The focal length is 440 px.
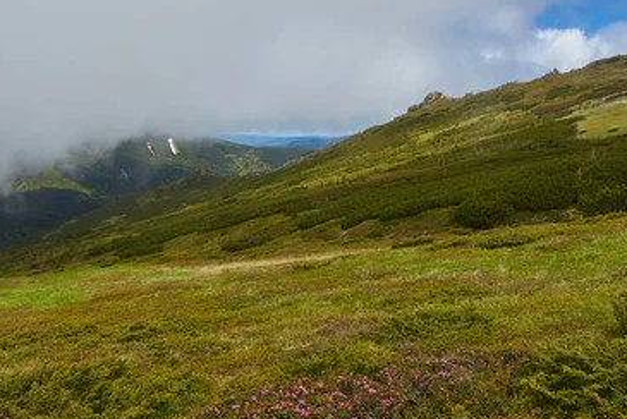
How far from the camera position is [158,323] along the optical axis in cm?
1807

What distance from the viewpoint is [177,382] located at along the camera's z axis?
36.7ft

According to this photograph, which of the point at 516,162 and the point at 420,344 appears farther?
the point at 516,162

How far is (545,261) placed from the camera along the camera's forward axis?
19.7 meters

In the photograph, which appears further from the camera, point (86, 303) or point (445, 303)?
point (86, 303)

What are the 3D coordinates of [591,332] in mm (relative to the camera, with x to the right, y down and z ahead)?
(6766, 2993, 10283)

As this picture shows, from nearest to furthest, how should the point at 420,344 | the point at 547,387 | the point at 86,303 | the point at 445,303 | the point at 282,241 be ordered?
the point at 547,387, the point at 420,344, the point at 445,303, the point at 86,303, the point at 282,241

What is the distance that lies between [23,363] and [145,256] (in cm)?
6255

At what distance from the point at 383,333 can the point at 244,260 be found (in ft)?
110

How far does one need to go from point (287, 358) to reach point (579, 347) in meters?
7.00

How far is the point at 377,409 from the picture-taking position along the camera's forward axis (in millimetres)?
8446

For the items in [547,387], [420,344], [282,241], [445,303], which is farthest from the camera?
[282,241]

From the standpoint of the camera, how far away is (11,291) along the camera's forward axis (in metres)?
42.7

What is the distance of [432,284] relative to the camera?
18.5 meters

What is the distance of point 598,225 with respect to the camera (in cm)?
2555

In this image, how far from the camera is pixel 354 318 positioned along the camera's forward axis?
49.1 feet

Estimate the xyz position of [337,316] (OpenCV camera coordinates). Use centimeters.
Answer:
(91, 389, 1569)

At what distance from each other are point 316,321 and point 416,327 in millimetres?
4157

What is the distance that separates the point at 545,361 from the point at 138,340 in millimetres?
13726

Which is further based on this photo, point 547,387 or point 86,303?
point 86,303

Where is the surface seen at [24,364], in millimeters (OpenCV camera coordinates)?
(-8999, 4903, 14125)

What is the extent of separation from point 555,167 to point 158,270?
144 feet

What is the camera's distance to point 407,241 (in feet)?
116
